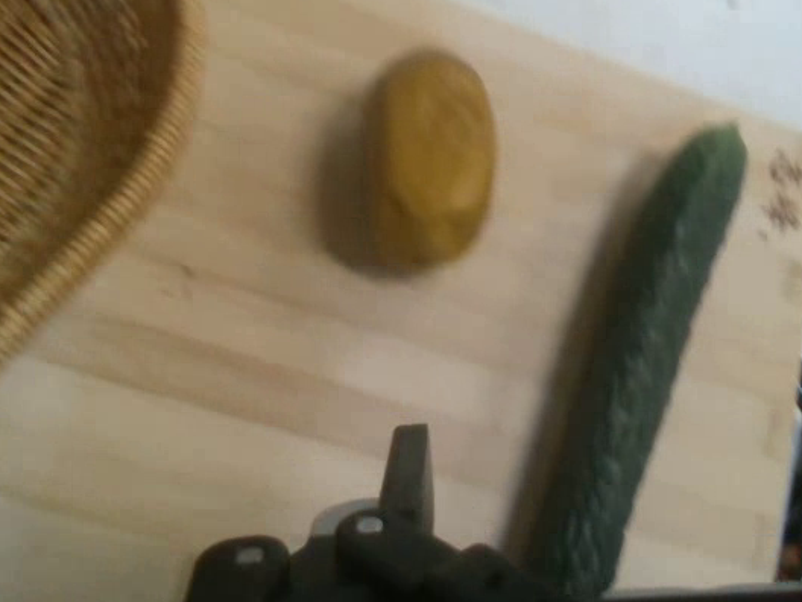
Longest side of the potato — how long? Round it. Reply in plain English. It measures roughly 9 centimetres.
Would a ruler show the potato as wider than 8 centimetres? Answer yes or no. no
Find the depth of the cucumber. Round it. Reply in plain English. Estimated at 35 centimetres.
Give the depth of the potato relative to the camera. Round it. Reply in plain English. About 33 centimetres.
